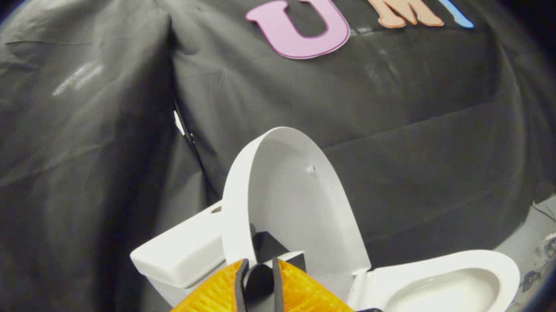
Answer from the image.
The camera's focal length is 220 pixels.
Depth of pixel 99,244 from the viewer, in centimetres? Around 27.5 centimetres.
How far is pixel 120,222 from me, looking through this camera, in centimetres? Around 34.4 centimetres.
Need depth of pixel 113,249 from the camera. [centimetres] Around 30.1 centimetres.
